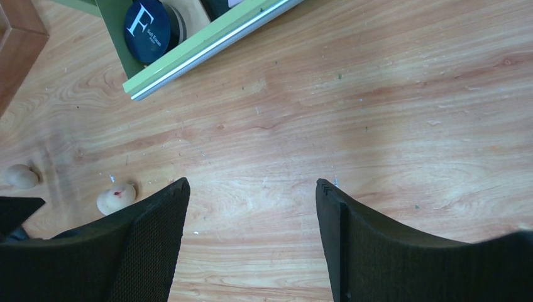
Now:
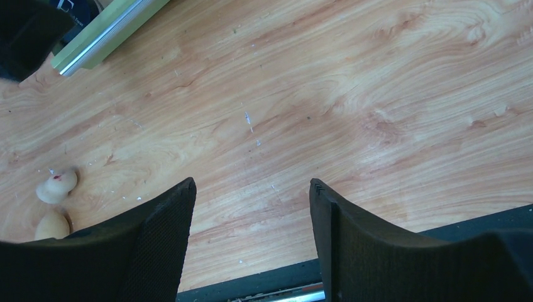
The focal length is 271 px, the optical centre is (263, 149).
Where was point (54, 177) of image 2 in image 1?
[114, 193]
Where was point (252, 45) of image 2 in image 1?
[361, 100]
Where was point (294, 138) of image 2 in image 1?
hidden
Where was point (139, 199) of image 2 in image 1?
[195, 233]
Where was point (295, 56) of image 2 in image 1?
[417, 127]
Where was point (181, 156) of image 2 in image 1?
[249, 204]
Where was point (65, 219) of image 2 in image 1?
hidden
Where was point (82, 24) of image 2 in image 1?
[160, 45]
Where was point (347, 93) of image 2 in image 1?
[481, 192]
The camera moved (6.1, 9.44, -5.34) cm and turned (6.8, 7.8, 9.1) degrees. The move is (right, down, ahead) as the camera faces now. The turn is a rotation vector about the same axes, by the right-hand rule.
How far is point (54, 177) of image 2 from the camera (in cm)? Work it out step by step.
In image 1: (114, 193)
Lens distortion: small
Corrected for the turn = (114, 193) rotated by (-6.8, -7.8, -9.1) degrees = (69, 262)
Parallax in y = 262 - 177 = 85 px
Pixels from centre = 262 - 149 = 113 px
Depth = (focal length * move down - pixels from centre * move ahead) / parallax = (271 * 9.44 - 113 * (-5.34)) / 85 = (2558.24 - (-603.42)) / 85 = 3161.66 / 85 = 37.2 cm
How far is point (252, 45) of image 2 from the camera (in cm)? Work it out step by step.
In image 1: (361, 100)
Lens distortion: small
Corrected for the turn = (361, 100) rotated by (-6.8, -7.8, -9.1) degrees = (314, 123)
Parallax in y = 123 - 45 = 78 px
Pixels from centre = 123 - 149 = -26 px
Depth = (focal length * move down - pixels from centre * move ahead) / parallax = (271 * 9.44 - (-26) * (-5.34)) / 78 = (2558.24 - 138.84) / 78 = 2419.4 / 78 = 31.0 cm
